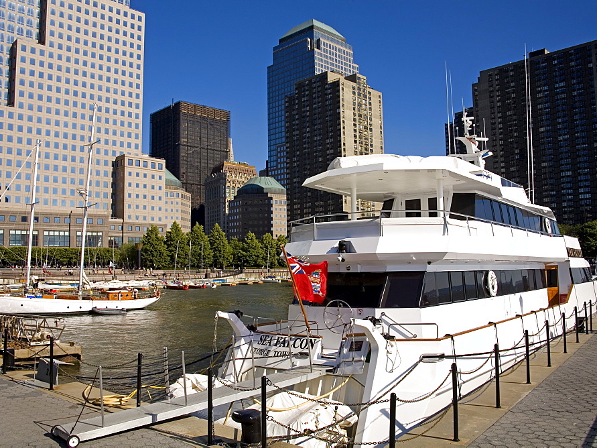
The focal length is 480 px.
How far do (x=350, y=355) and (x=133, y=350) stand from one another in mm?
19282

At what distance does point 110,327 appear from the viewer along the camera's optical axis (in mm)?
36642

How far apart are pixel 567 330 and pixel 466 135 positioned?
31.5ft

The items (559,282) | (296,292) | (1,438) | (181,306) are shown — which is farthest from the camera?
(181,306)

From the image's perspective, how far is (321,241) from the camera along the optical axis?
12.6 meters

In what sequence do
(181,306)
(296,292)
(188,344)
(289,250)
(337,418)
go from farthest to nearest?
(181,306) > (188,344) > (289,250) > (296,292) > (337,418)

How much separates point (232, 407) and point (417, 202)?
29.1 feet

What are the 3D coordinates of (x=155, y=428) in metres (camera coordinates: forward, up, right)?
(8.43, -3.57, -2.49)

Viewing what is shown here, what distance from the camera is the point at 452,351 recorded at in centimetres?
1068

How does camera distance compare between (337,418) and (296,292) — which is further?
(296,292)

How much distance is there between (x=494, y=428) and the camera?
335 inches

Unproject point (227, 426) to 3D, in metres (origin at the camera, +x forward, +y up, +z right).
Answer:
(8.94, -3.74, -1.31)

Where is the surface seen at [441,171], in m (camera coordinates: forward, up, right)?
(12.50, 1.35, 3.70)

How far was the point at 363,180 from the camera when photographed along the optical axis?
13.8 meters

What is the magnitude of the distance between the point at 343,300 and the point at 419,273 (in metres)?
1.98

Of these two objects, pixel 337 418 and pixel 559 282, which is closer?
pixel 337 418

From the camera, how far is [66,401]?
10438mm

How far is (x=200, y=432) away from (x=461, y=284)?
26.0 ft

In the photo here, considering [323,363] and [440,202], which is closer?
[323,363]

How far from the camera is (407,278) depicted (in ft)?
38.8

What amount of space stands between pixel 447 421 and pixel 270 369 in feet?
13.2

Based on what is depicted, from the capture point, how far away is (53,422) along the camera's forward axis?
8.89m

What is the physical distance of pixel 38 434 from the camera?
8139 millimetres
